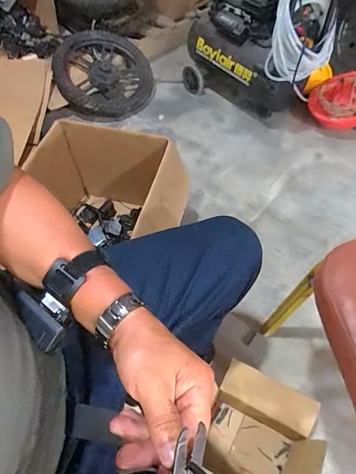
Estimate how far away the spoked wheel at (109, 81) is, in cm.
139.4
